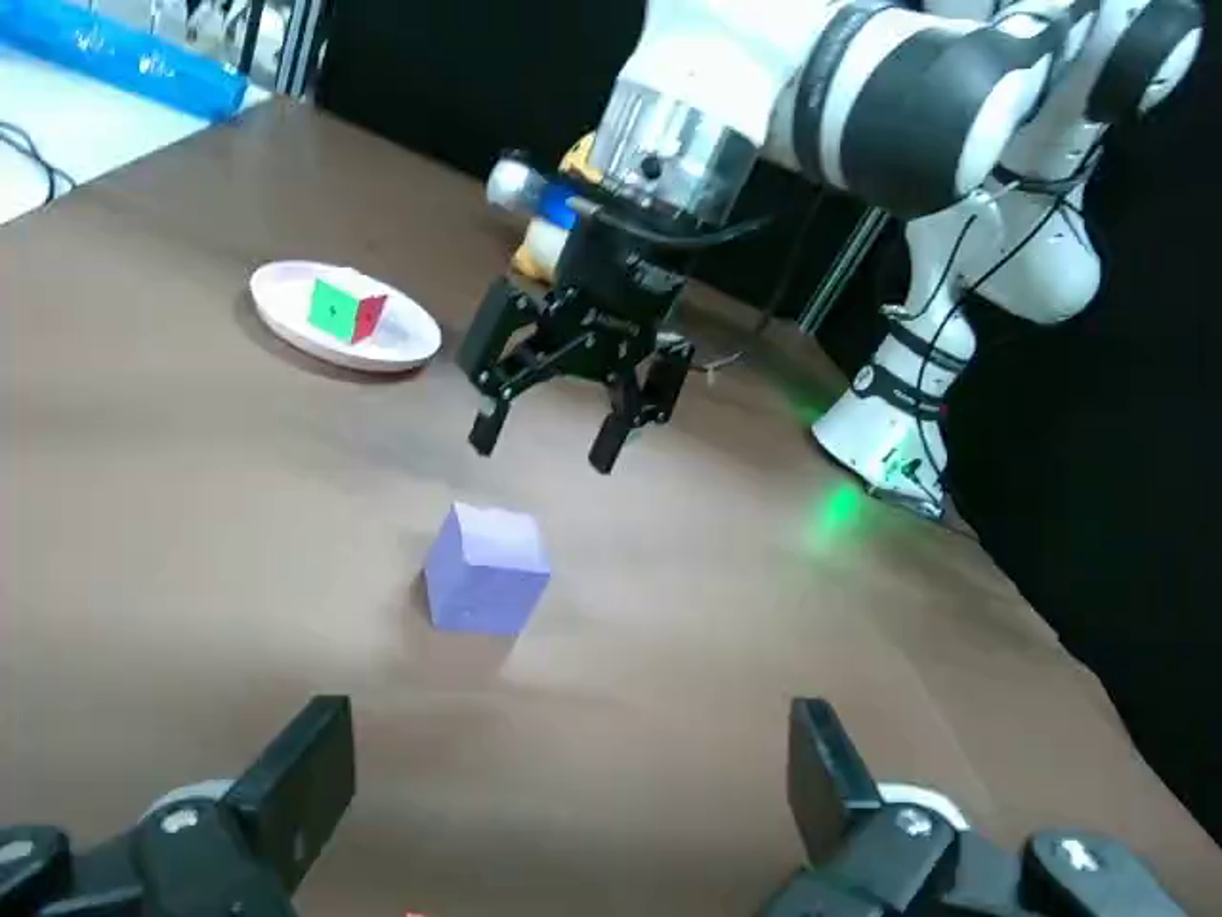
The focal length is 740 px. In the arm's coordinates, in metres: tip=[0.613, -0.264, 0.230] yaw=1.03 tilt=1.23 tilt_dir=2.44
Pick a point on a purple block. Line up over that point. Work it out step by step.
Purple block: at (485, 568)
Where the gripper would land: below the picture
Error right in the picture ≈ -0.006 m
Error up in the picture ≈ 0.253 m
Picture right, in the arm's axes = (cos(yaw), sin(yaw)) = (cos(1.03), sin(1.03)) = (0.515, 0.857)
Picture up, in the arm's axes = (-sin(yaw), cos(yaw)) = (-0.857, 0.515)
Move = error right × picture right + error up × picture up = -0.006 × (0.515, 0.857) + 0.253 × (-0.857, 0.515) = (-0.220, 0.125) m
New position = tip + move = (0.613, -0.264) + (-0.220, 0.125) = (0.393, -0.139) m
Distance to move = √((-0.220)² + 0.125²) = 0.253 m
Lined up before the move (within 0.02 m)? 0.253 ≥ 0.02, so no
